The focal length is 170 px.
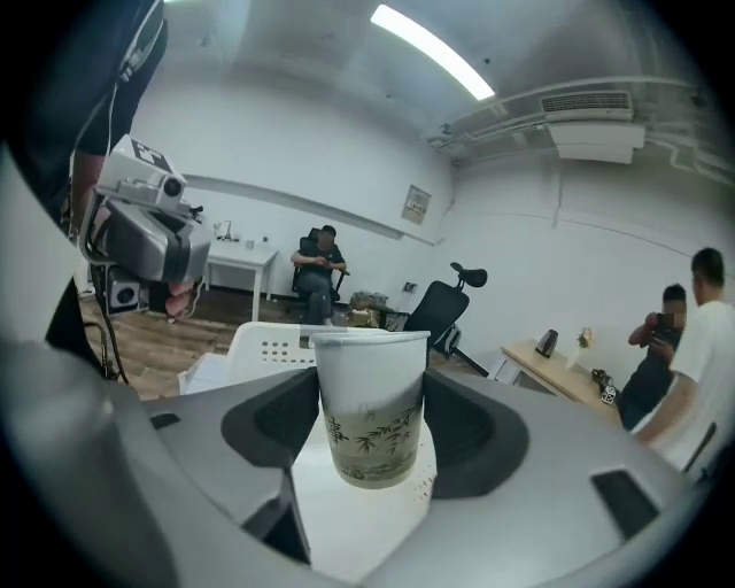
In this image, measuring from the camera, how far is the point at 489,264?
2152 mm

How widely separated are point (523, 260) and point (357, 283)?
242.8 centimetres

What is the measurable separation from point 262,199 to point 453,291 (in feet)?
8.103

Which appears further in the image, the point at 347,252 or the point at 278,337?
the point at 347,252

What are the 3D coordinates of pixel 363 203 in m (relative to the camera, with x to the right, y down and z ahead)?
(-0.095, -1.275, 2.411)

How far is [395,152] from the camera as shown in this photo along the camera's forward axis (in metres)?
2.255

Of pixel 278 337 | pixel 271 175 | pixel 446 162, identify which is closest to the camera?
pixel 278 337

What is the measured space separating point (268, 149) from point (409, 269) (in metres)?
2.904

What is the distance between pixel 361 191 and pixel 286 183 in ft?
3.417

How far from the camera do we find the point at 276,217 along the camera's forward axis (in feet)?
6.861

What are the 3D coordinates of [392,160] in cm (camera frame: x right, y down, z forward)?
(34.2, -199.4, 229.3)

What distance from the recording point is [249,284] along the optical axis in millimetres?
2249

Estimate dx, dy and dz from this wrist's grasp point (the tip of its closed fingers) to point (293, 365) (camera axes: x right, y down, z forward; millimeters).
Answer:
(-119, 72, 153)

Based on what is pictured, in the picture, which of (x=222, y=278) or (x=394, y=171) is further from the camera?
(x=394, y=171)

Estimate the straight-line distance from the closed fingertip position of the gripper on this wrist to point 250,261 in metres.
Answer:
1.674

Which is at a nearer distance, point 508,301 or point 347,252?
point 508,301

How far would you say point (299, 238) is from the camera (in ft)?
7.577

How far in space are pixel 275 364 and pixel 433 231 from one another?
3.334 meters

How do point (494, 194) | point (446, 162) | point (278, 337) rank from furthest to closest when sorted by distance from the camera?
point (446, 162)
point (494, 194)
point (278, 337)

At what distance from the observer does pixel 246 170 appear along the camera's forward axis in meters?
1.667

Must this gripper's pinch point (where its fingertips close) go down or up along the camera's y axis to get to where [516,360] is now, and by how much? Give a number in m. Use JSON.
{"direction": "down", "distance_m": 0.422}

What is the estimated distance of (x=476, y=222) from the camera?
94.36 inches

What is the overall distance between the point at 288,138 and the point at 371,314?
283.0cm

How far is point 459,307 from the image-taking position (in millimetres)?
1004

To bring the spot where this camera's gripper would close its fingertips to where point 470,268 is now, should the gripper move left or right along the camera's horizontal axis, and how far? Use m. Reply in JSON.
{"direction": "right", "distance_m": 1.551}

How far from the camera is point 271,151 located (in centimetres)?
168.8

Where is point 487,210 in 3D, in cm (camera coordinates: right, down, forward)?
(178.4, -120.2, 220.5)
